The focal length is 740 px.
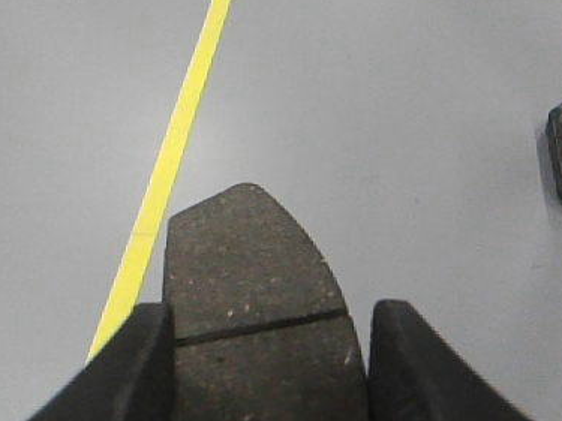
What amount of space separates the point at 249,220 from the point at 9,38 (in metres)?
2.023

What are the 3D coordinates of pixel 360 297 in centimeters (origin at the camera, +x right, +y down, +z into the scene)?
(14.2, 15.5, 133.8)

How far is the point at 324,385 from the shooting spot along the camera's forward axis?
0.391ft

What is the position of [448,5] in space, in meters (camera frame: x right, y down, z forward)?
(0.440, -0.540, 1.928)

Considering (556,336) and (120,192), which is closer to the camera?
(556,336)

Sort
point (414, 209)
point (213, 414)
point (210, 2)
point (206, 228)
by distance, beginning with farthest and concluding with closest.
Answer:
1. point (210, 2)
2. point (414, 209)
3. point (206, 228)
4. point (213, 414)

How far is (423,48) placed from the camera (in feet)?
5.944

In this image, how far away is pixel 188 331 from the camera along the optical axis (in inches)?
5.07

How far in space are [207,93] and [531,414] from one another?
101.1cm

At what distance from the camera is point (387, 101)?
1692 mm

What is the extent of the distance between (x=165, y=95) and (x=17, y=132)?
1.165 ft

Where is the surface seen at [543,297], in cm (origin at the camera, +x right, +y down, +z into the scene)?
(45.8, 15.1, 131.7)

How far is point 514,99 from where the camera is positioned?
65.37 inches

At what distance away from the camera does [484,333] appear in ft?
4.189

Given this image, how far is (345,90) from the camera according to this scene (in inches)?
68.20

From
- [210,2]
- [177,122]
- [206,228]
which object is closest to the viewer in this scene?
[206,228]

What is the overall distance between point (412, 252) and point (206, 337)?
4.275ft

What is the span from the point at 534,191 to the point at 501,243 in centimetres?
15.6

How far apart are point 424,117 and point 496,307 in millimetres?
510

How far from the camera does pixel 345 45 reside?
1.847 metres

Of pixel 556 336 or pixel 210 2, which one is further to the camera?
pixel 210 2

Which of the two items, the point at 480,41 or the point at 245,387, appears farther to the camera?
the point at 480,41

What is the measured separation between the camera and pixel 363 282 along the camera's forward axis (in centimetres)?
136.5
